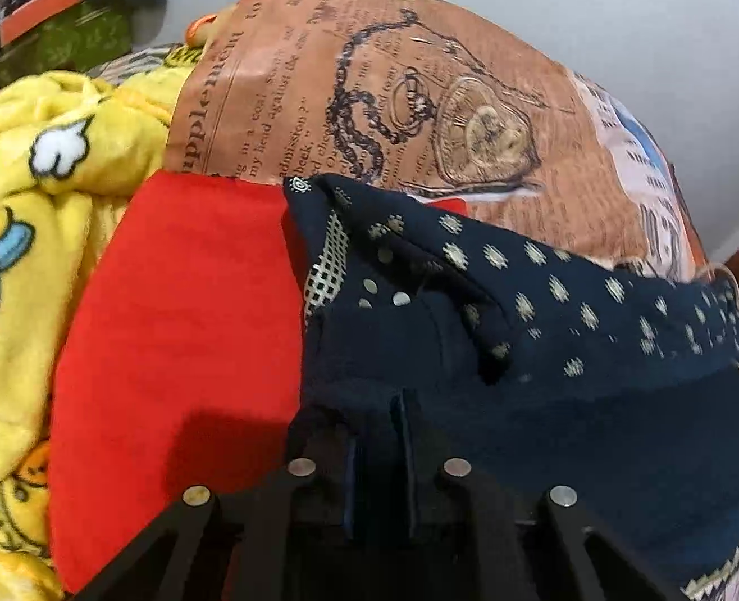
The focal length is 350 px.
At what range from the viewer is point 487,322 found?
13.5 centimetres

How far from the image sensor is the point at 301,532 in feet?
0.195

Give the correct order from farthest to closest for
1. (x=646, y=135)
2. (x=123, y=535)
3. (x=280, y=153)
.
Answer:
1. (x=646, y=135)
2. (x=280, y=153)
3. (x=123, y=535)

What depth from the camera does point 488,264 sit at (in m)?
0.139

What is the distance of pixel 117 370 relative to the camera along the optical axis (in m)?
0.120

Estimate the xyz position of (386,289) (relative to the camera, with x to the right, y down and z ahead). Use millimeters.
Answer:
(7, -5, 145)

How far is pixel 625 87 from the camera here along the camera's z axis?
0.804m

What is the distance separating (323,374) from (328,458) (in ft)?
0.149

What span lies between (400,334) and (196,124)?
0.196 meters

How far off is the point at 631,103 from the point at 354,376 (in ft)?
4.733

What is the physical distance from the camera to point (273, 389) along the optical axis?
0.460ft

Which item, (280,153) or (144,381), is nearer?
(144,381)

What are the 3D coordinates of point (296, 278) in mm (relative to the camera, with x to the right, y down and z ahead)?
(-36, -11, 170)

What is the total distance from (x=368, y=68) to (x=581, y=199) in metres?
0.208

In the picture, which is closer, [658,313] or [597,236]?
[658,313]

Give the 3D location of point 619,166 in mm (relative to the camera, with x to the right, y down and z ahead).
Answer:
(262, -146, 274)

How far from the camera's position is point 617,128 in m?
0.318

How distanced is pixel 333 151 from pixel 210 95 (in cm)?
10.0

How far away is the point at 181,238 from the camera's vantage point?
157 mm

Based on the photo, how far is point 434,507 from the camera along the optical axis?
0.062 metres

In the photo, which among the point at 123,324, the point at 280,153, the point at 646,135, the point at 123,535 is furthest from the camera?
the point at 646,135

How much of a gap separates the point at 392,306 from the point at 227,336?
74 millimetres

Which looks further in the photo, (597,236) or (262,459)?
(597,236)
